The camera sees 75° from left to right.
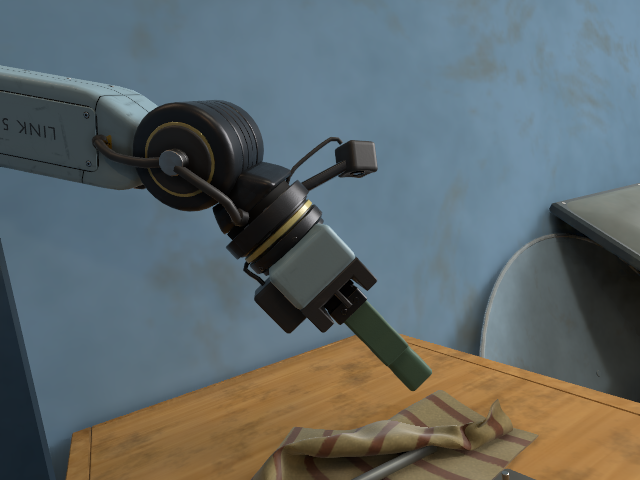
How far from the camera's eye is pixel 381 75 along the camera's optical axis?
2.098ft

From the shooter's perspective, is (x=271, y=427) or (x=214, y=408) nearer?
(x=271, y=427)

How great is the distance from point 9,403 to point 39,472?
0.195 m

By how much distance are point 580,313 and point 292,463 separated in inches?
29.42

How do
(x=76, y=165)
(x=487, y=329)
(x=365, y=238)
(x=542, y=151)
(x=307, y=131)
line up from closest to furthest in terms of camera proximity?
(x=76, y=165)
(x=307, y=131)
(x=365, y=238)
(x=487, y=329)
(x=542, y=151)

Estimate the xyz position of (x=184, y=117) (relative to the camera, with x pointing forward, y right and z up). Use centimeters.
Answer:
(24.8, -8.0, 7.2)

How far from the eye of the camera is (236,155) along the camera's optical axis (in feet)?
0.848

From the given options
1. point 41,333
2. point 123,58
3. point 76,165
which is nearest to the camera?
point 76,165

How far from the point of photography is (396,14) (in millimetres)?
655

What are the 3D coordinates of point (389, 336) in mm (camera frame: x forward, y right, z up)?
(283, 47, -65)

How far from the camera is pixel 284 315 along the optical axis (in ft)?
0.942

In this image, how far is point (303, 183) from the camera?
302 mm

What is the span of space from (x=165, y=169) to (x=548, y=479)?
299 millimetres

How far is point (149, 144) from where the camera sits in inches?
10.04

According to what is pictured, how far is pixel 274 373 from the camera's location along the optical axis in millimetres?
509

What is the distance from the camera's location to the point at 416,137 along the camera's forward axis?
0.670 meters

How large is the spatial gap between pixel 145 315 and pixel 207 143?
0.991 ft

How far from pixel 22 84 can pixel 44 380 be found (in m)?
0.311

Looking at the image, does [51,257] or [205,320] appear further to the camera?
[205,320]

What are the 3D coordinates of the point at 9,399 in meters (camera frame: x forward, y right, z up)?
(1.036, -0.766, -0.394)

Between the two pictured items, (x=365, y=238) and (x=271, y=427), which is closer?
(x=271, y=427)

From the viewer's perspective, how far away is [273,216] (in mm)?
264

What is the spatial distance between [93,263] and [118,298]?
0.047 metres
